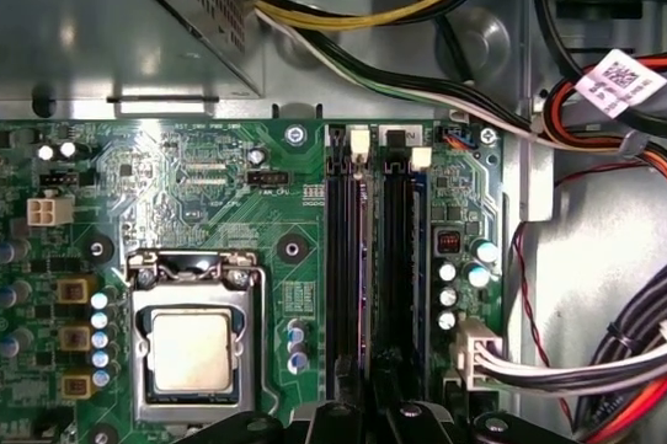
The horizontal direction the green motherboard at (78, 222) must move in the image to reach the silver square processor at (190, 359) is right.
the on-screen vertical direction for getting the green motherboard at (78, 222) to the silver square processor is down
